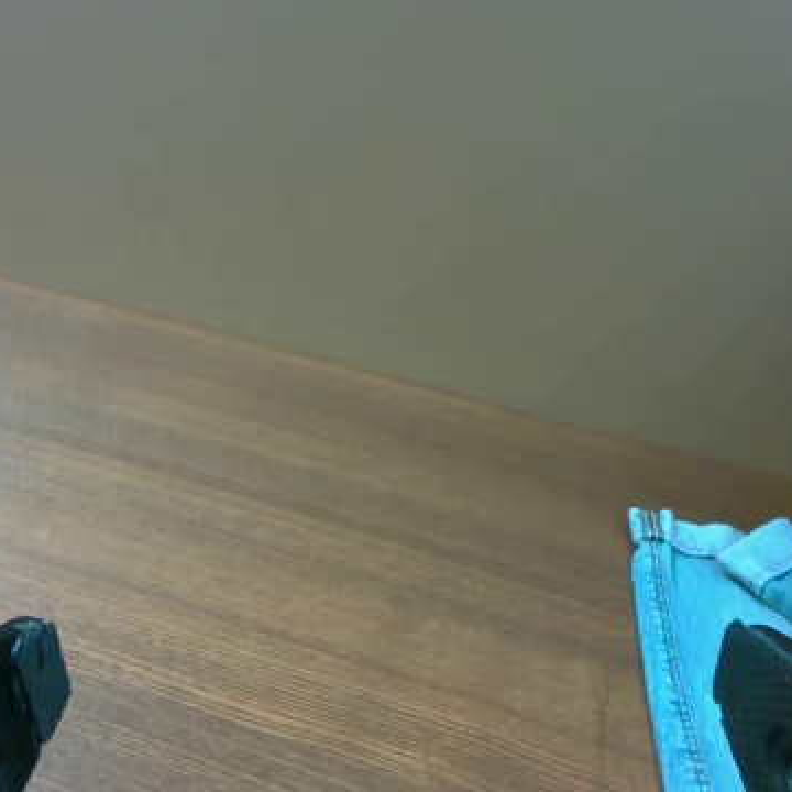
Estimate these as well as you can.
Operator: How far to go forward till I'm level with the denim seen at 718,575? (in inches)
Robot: 11.5 inches ahead.
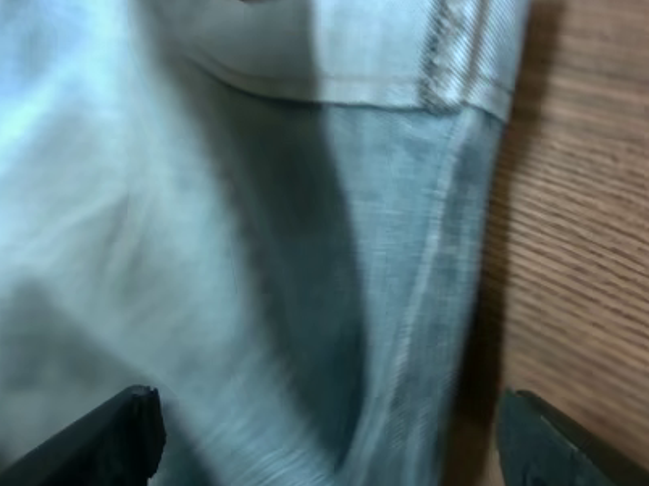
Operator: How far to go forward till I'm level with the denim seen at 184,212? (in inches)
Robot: 2.1 inches ahead.
